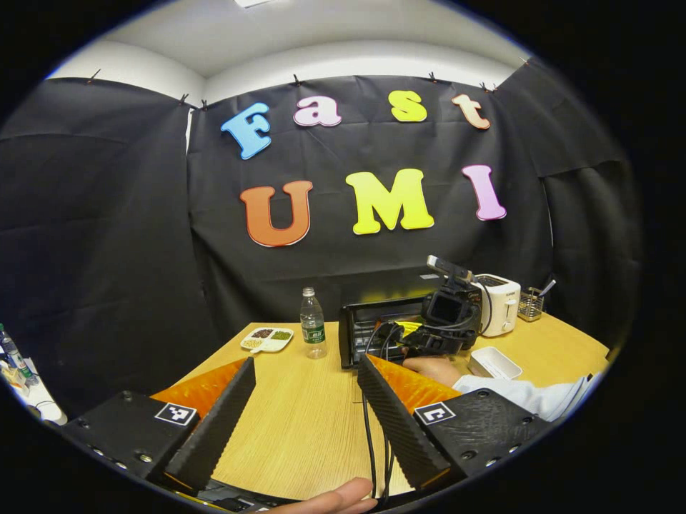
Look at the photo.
more distant: the spot at x=307, y=115 or the wooden table at x=298, y=427: the spot at x=307, y=115
sensor-to-white toaster at x=501, y=304 distance: 18.9 inches
the spot at x=217, y=250 camera depth: 33.9 inches
the spot at x=430, y=404 distance from lens: 3.1 inches
the spot at x=324, y=128 distance from lens: 34.2 inches
